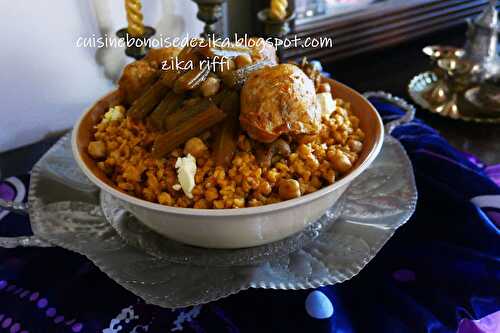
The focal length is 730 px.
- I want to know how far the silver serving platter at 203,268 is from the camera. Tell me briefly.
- Maybe 0.674 m.
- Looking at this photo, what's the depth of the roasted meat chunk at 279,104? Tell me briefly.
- Roughly 0.628 m from the viewpoint.
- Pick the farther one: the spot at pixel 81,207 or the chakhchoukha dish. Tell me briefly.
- The spot at pixel 81,207 is the more distant one.
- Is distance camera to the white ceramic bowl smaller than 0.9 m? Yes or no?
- Yes.
